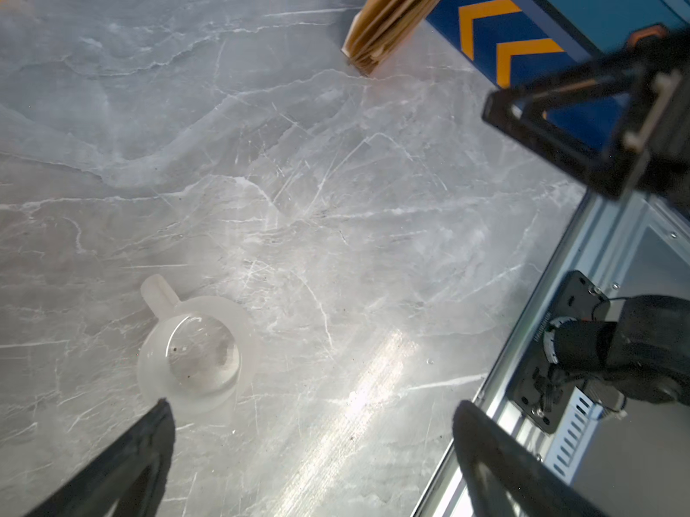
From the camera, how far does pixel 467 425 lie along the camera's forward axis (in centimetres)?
9.2

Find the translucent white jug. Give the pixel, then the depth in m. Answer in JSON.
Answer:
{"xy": [199, 353], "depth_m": 0.287}

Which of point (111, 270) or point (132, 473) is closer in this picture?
point (132, 473)

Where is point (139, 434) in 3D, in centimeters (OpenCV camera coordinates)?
(-5.5, 4.4, 7.3)

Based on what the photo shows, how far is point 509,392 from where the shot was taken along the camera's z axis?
1.248ft

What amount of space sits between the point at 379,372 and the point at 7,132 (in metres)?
0.470

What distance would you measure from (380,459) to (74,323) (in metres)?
0.341

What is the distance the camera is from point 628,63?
0.441 feet

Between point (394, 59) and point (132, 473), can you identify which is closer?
point (132, 473)

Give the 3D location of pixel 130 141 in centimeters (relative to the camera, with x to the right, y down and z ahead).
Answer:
(-24.2, -12.3, 30.1)

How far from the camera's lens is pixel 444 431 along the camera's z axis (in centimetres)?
35.1

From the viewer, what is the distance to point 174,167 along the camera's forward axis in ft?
1.017

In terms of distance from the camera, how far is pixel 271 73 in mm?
366

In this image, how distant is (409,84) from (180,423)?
1.602ft

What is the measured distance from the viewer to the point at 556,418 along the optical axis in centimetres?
38.7

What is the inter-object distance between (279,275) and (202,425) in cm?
15.9

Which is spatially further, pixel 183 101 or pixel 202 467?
pixel 183 101

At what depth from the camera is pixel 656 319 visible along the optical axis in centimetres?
30.0
